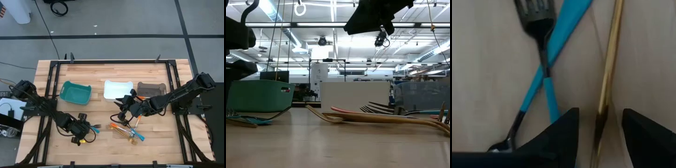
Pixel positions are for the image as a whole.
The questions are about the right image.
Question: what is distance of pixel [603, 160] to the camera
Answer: 10.8 cm.

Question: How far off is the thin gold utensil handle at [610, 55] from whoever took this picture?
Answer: 10.6 cm.

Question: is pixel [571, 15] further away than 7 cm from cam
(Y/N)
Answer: Y.

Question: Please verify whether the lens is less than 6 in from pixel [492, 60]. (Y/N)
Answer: Y.

